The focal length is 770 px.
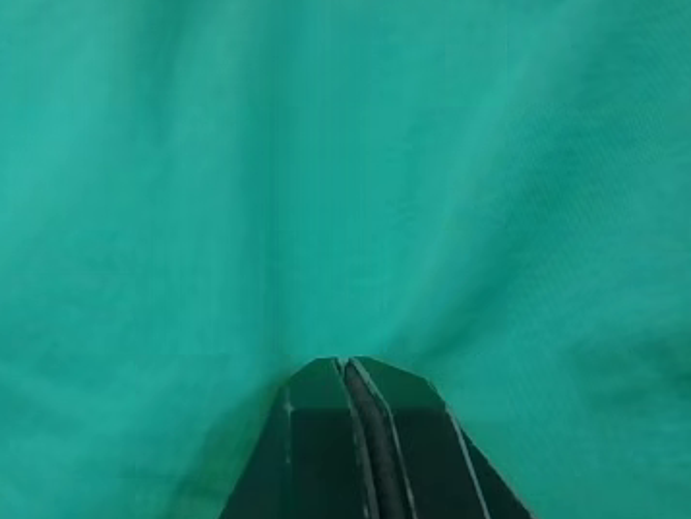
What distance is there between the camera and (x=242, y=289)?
0.100 meters

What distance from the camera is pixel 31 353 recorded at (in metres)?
0.093

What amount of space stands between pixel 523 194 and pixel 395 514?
5.2 centimetres

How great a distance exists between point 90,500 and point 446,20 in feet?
0.288

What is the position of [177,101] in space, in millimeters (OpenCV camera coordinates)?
(-26, -24, 114)

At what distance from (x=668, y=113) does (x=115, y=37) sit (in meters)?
0.079

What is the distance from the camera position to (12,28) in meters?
0.118

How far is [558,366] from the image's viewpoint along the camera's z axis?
9.6 cm

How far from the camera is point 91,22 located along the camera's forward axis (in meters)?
0.116

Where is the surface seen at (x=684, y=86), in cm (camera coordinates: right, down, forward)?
(4.3, -2.2, 10.3)

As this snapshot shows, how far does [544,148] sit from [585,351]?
28 mm

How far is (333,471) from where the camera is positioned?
2.71 inches

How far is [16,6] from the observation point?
120 millimetres

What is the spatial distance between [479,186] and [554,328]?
21 mm

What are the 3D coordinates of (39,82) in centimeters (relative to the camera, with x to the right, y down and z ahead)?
(-4.7, -2.7, 11.3)

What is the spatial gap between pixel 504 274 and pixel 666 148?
2.5 cm

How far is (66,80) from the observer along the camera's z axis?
4.41 inches

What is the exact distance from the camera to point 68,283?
97mm
